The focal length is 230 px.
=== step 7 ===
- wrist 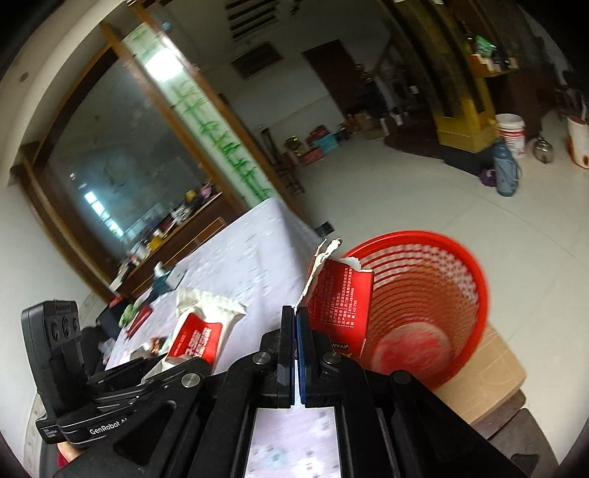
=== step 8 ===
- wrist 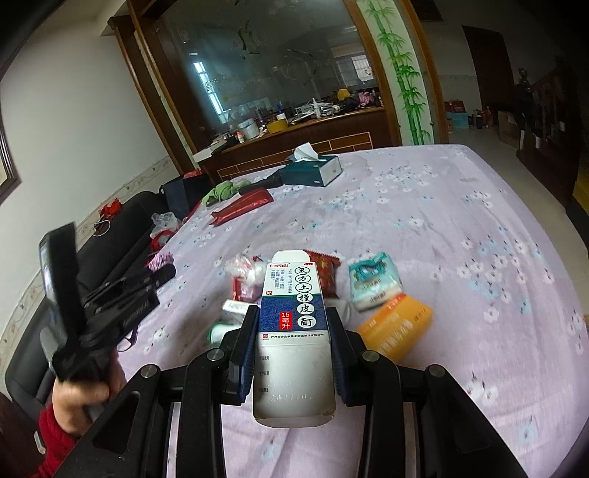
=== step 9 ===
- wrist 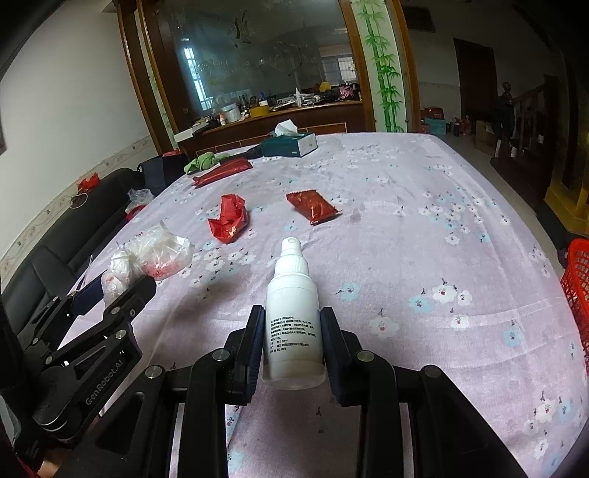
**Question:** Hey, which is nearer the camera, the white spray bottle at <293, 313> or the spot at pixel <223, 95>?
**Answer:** The white spray bottle at <293, 313>

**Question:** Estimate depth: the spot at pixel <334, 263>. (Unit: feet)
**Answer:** 0.8 feet

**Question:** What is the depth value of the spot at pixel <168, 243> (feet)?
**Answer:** 0.5 feet

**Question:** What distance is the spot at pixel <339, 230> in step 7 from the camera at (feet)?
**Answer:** 6.1 feet

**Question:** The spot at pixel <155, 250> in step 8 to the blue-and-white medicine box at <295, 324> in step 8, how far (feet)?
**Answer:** 4.4 feet

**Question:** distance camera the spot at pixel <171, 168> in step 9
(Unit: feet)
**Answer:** 4.2 feet

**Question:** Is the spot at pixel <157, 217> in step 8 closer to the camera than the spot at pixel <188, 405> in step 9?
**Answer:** Nope

